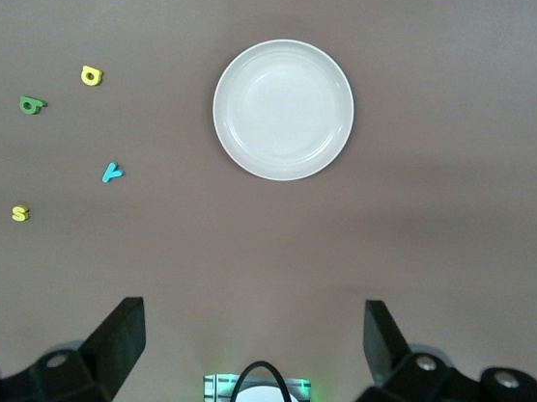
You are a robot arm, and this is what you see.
the beige plate at <282, 110> physical width	19.8 cm
